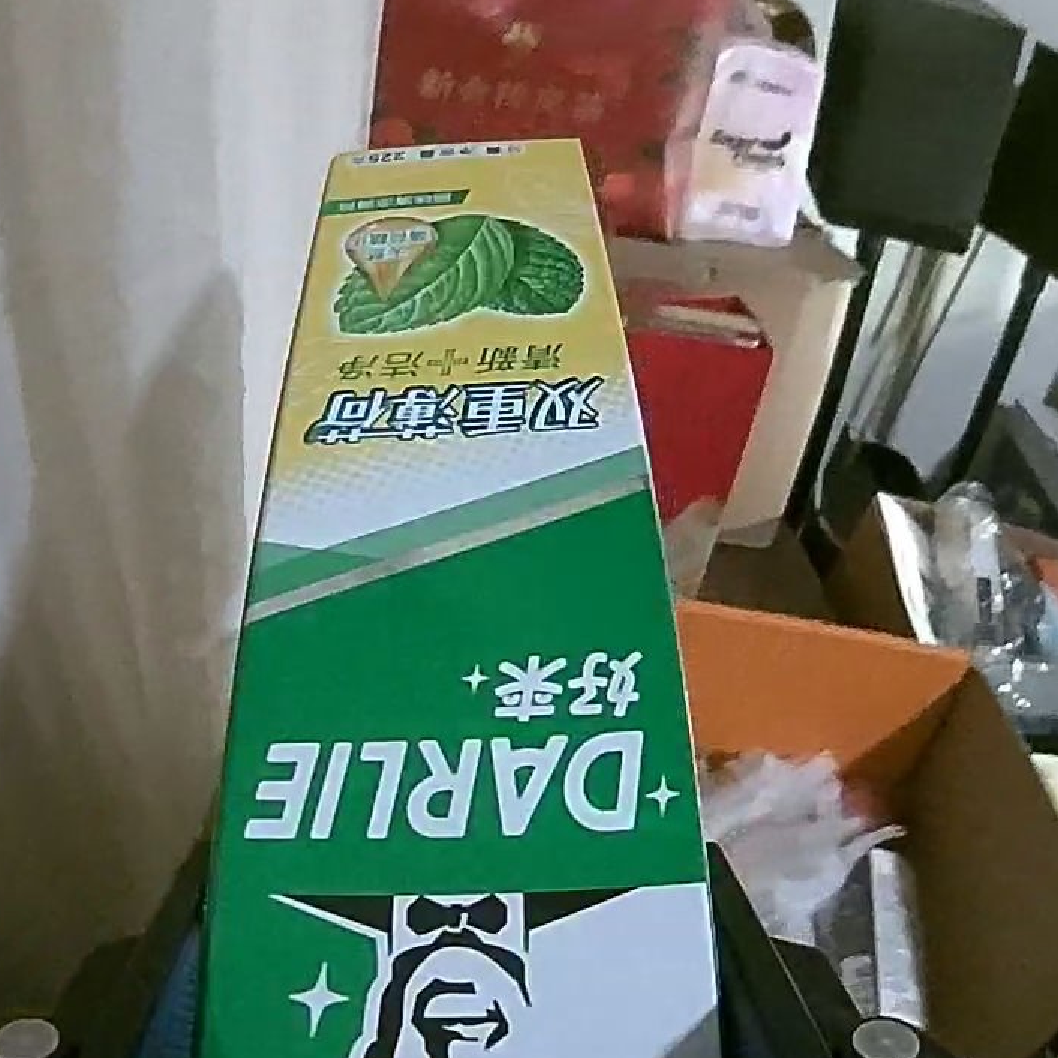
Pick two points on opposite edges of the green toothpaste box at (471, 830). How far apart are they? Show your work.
Physical size ≈ 5.0 cm
Endpoints: (218, 830), (699, 830)
Size in pixels = 699 − 218 = 481 px
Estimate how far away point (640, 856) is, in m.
0.089
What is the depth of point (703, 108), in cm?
53.1
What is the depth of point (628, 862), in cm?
8.9
